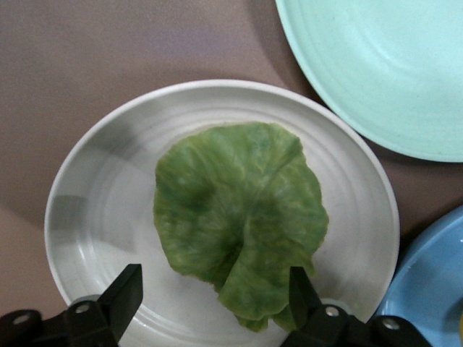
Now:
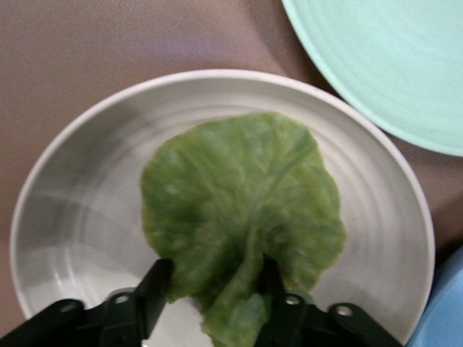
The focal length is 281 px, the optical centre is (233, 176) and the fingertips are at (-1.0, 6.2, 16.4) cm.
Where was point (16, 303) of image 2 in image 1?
[49, 272]
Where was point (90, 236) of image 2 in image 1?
[108, 218]
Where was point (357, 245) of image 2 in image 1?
[338, 227]
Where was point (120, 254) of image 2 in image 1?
[133, 234]
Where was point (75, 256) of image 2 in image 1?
[95, 235]
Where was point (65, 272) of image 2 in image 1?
[87, 249]
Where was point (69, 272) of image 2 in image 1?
[91, 248]
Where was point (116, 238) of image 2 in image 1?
[130, 219]
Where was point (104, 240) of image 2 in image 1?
[120, 221]
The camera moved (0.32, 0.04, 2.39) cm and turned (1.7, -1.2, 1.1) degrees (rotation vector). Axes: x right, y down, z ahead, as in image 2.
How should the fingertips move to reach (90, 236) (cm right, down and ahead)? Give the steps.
Same point in image 1: (108, 218)
Lens distortion: small
With the camera's turn undone = (108, 218) rotated by (-1.7, 1.2, -1.1) degrees = (115, 228)
Disparity in x = 115 − 90 = 25 px
Pixels from centre = 115 − 233 = -118 px
Depth = (focal length × move right − pixels from centre × move ahead) / disparity = (281 × 0.32 − (-118) × 2.39) / 25 = (89.92 − (-282.02)) / 25 = 371.94 / 25 = 14.9 cm
Right of the camera = (x − centre x) × depth / focal length = (90 − 233) × 14.9 / 281 = -7.6 cm
Down from the camera = (y − centre y) × depth / focal length = (236 − 176) × 14.9 / 281 = 3.2 cm
From the fingertips = (right, down, depth) − fingertips = (-7.6, 3.2, 14.9) − (-1.0, 6.2, 16.4) = (-6.6, -3.0, -1.5) cm
Is that point where the fingertips would close? no
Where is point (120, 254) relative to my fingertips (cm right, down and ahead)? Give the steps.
Same point in image 1: (133, 234)
Lens distortion: small
With the camera's turn undone = (133, 234) rotated by (-1.7, 1.2, -1.1) degrees = (140, 244)
Disparity in x = 140 − 120 = 20 px
Pixels from centre = 140 − 233 = -93 px
Depth = (focal length × move right − pixels from centre × move ahead) / disparity = (281 × 0.32 − (-93) × 2.39) / 20 = (89.92 − (-222.27)) / 20 = 312.19 / 20 = 15.6 cm
Right of the camera = (x − centre x) × depth / focal length = (120 − 233) × 15.6 / 281 = -6.3 cm
Down from the camera = (y − centre y) × depth / focal length = (254 − 176) × 15.6 / 281 = 4.3 cm
From the fingertips = (right, down, depth) − fingertips = (-6.3, 4.3, 15.6) − (-1.0, 6.2, 16.4) = (-5.3, -1.9, -0.8) cm
Is that point where the fingertips would close? no
